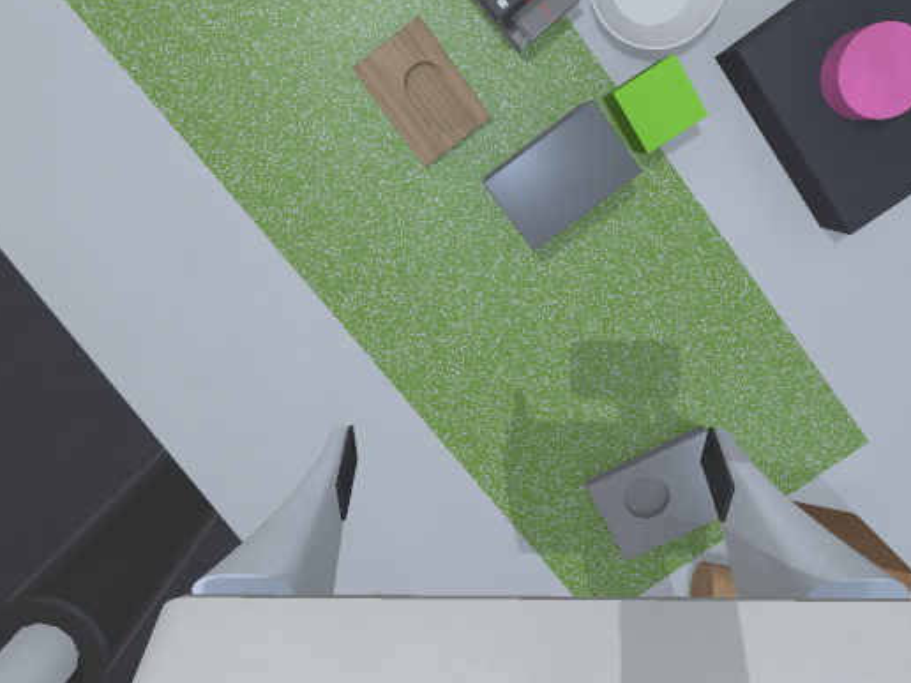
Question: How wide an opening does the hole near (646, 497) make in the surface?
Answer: 3 centimetres

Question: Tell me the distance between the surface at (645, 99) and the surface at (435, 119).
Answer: 13 centimetres

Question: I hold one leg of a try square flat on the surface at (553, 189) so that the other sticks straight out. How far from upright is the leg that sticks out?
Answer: 0°

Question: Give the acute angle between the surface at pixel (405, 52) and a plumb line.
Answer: 90°

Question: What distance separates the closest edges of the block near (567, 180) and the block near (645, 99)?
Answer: 1 centimetre

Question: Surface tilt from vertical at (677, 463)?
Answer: 90°

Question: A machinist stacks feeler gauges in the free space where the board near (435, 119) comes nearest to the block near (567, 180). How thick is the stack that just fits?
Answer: 3 centimetres

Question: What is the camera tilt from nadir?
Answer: 16°

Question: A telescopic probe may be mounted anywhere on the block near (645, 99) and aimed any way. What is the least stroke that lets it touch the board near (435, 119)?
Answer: 7 centimetres

